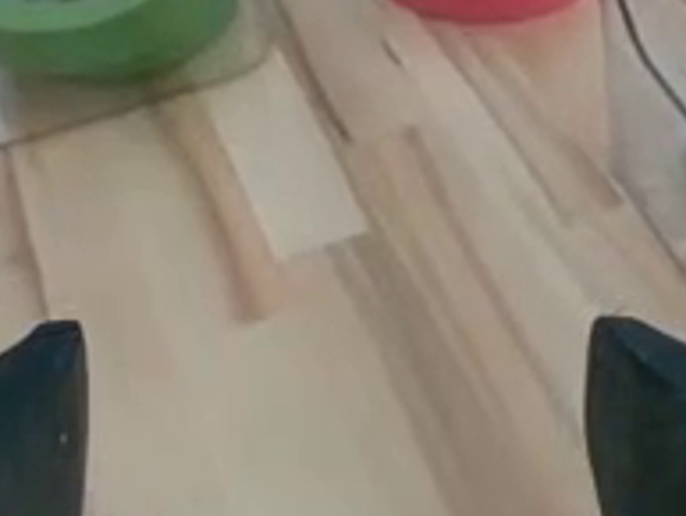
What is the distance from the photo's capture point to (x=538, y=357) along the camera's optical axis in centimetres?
42.6

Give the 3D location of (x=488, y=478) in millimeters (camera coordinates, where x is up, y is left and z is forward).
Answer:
(-73, -47, 396)

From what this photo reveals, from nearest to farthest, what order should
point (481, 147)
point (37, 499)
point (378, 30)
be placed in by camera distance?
point (37, 499) → point (481, 147) → point (378, 30)

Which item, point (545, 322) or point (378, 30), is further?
point (378, 30)

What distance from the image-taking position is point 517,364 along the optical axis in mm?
424

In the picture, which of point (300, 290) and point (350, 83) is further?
point (350, 83)

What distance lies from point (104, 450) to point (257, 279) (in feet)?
0.30

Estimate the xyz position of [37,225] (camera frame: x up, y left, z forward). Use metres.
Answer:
(0.014, 0.134, 0.494)

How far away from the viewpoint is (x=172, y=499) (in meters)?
0.40

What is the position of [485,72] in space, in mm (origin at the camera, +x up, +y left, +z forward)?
(85, -64, 529)

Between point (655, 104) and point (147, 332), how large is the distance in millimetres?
231

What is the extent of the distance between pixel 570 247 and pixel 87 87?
230 millimetres

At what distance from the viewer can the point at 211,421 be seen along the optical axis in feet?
1.38

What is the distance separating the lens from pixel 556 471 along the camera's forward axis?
0.40 m

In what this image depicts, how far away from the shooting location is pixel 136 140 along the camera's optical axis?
0.52 m

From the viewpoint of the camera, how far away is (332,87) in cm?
53.5

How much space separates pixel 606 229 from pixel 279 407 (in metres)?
0.15

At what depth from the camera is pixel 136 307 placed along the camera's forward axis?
0.46 metres

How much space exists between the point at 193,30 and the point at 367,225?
0.13m

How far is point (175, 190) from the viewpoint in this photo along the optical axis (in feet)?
1.64

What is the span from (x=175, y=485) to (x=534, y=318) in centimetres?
14.5

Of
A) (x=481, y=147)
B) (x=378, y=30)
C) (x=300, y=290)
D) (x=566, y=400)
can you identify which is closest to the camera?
(x=566, y=400)
